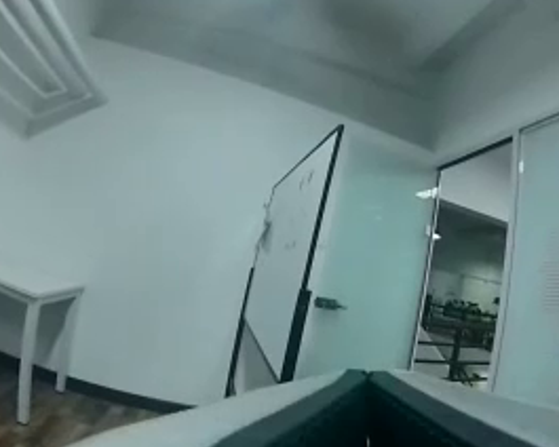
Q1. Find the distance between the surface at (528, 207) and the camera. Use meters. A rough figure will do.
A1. 1.53 m.

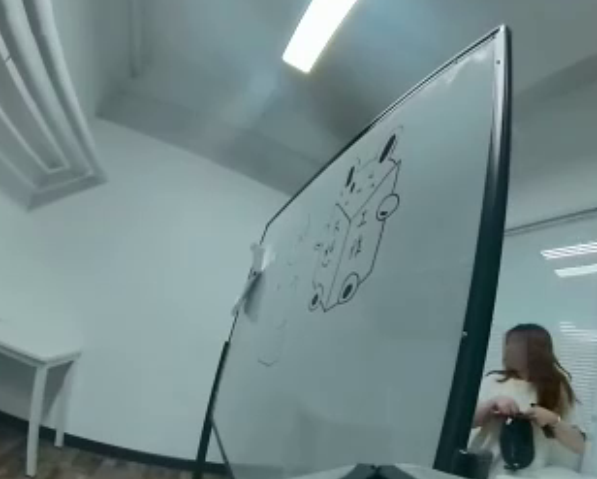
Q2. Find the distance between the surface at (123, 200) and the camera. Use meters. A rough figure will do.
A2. 2.40 m.

